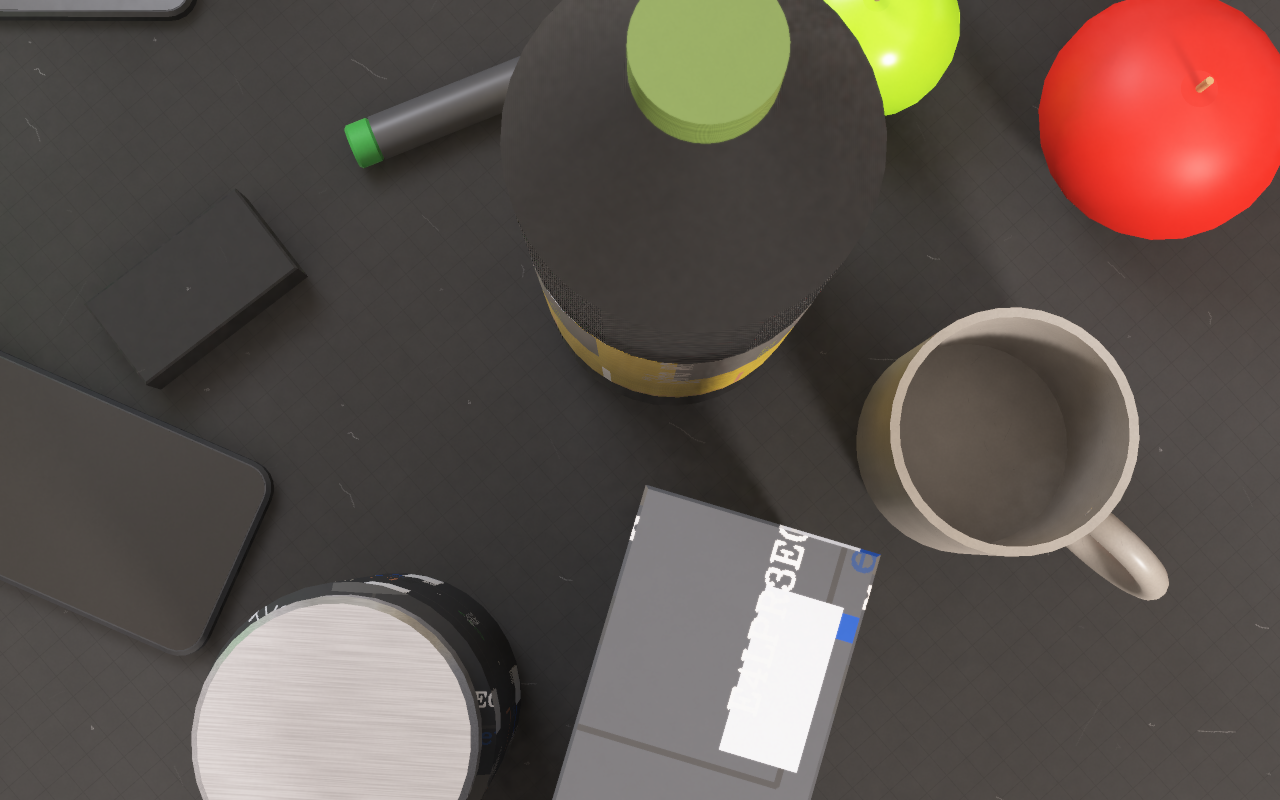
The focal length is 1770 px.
In this image, the depth of the spot at (326,683) is roughly 49cm.
From the lens, the marker near (430,115) is about 62cm away.
Along the camera's viewing axis, the mug near (1009,445) is 63cm out.
The jar near (359,697) sits 49cm from the camera.
